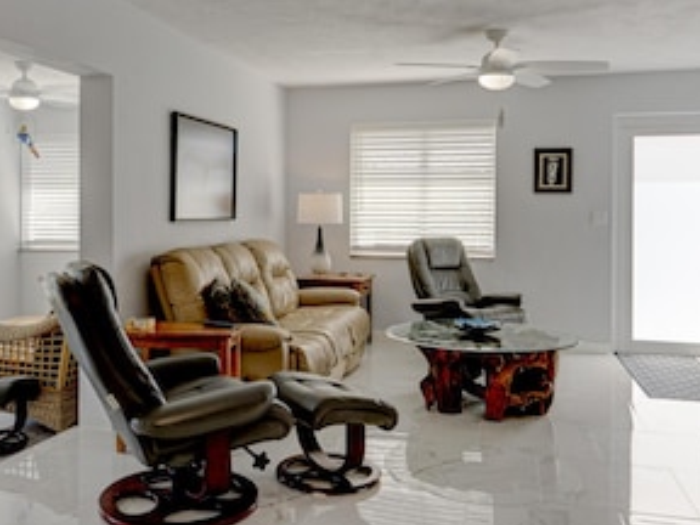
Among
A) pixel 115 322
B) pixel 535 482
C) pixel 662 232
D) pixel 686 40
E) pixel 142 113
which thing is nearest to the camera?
pixel 115 322

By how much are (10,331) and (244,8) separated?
93.5 inches

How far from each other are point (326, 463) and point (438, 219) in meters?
3.79

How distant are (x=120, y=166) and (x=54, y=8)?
1.01m

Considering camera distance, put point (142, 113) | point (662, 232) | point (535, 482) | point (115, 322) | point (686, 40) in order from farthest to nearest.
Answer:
point (662, 232)
point (686, 40)
point (142, 113)
point (535, 482)
point (115, 322)

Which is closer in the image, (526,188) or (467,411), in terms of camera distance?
(467,411)

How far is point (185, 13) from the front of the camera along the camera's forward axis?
4.35 m

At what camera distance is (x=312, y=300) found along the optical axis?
619 centimetres

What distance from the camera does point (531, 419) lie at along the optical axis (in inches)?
184

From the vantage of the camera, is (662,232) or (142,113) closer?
(142,113)

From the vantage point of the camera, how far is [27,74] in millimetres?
5444

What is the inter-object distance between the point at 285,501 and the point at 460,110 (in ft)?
15.1

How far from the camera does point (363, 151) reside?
284 inches

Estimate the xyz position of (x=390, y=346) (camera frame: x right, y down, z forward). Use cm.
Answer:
(34, 74, 680)

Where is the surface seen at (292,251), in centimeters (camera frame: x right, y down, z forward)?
(-60, -13, 749)

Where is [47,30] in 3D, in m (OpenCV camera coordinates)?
(-1.48, -1.13, 3.39)

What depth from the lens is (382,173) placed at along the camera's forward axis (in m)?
7.20

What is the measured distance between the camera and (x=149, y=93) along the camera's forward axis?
177 inches

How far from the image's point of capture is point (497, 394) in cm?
457

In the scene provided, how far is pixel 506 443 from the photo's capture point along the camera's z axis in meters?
4.19

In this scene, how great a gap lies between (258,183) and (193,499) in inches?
157

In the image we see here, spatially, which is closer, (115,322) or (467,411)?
(115,322)

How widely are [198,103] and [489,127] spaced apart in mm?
2905
